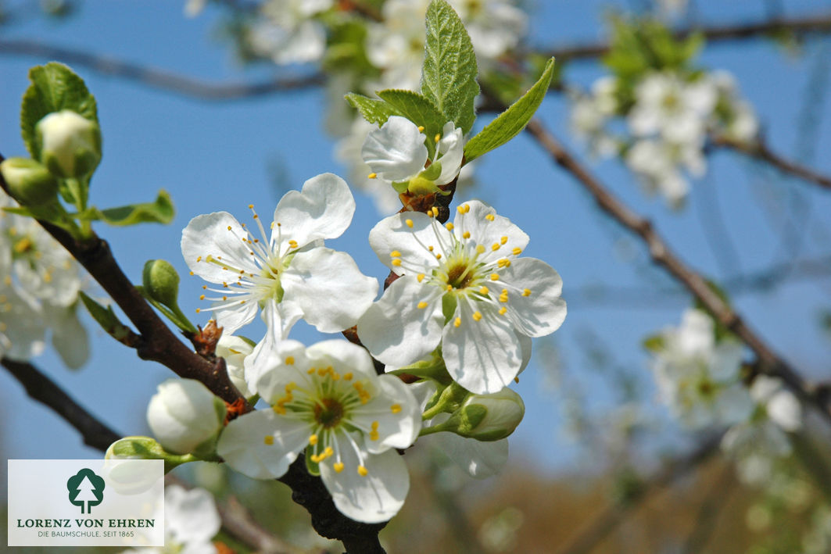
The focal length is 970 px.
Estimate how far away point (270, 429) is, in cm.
11.0
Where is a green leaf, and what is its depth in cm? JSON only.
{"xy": [510, 118], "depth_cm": 11.8}
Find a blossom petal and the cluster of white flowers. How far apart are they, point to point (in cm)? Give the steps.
Blossom petal: pixel (403, 322), depth: about 11.4 cm
Cluster of white flowers: pixel (664, 124), depth: about 31.6 cm
Difference in the image plane: about 9.9 cm
Depth difference = 31.6 - 11.4 = 20.2 cm
Total distance = sqrt(difference in the image plane^2 + depth difference^2) = sqrt(9.9^2 + 20.2^2) = 22.5 cm
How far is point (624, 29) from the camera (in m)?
0.32
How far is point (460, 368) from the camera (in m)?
0.11
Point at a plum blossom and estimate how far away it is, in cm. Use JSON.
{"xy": [460, 294], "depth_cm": 12.2}
